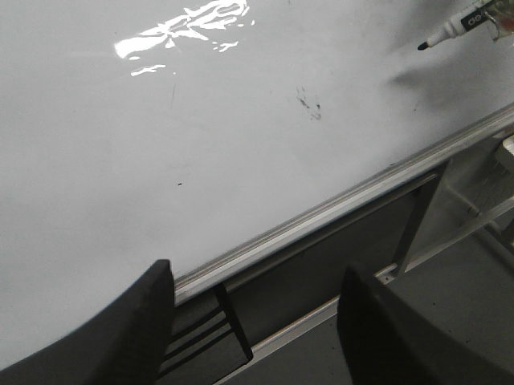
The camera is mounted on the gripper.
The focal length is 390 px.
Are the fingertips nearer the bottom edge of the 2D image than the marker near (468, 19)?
Yes.

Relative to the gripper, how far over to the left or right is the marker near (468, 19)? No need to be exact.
14 cm to the right or so.

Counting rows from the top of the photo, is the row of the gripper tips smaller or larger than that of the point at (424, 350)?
The row number is smaller for the gripper tips.

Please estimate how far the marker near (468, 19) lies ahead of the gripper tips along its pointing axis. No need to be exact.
The marker near (468, 19) is 18 cm ahead.

